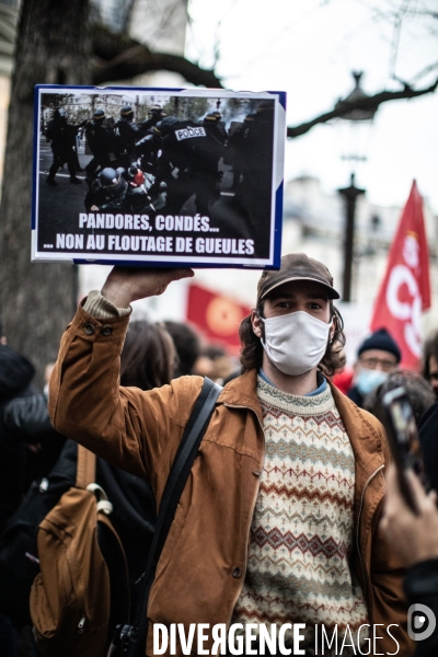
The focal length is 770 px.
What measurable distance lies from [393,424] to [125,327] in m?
1.06

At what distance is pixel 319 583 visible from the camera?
2.52m

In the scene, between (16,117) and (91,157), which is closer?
(91,157)

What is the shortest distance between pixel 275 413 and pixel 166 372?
998mm

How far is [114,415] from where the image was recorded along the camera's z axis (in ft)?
8.05

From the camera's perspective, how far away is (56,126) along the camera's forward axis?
2.40 m

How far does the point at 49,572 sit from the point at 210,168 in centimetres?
186

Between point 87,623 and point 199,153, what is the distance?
6.39 feet

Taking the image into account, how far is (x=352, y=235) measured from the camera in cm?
992

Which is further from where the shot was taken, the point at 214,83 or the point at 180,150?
the point at 214,83

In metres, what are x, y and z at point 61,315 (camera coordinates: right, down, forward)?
(-1.22, -0.10, 5.98)

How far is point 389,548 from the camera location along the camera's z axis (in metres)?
2.67

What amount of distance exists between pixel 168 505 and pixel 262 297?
0.89m

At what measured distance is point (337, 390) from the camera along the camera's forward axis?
9.70 ft

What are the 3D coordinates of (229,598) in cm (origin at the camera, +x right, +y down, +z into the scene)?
(3, 85, 242)

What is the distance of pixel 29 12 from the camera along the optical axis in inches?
226

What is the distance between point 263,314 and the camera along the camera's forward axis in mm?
2992

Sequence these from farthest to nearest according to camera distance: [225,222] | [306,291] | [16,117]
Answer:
[16,117] > [306,291] > [225,222]

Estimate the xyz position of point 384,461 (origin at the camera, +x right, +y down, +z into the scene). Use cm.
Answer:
(59, 47, 273)

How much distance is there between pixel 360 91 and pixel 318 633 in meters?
4.90

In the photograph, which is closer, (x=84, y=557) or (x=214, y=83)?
(x=84, y=557)

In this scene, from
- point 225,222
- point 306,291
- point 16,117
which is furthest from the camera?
point 16,117

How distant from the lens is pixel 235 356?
11.8 m
